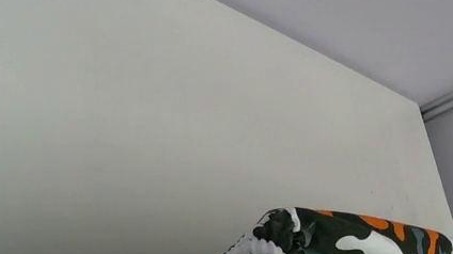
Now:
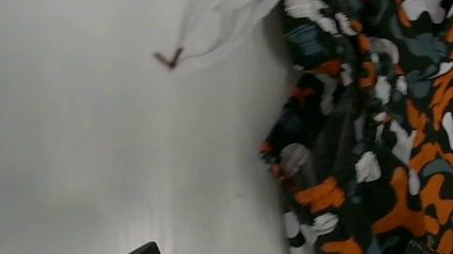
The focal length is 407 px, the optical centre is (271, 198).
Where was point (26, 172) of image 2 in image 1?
out of view
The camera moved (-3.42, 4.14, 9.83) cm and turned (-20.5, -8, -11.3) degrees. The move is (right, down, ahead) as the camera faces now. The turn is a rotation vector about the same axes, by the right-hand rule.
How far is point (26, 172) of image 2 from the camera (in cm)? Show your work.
Same point in image 1: out of view, so can't triangulate
Depth ≈ 17.4 cm
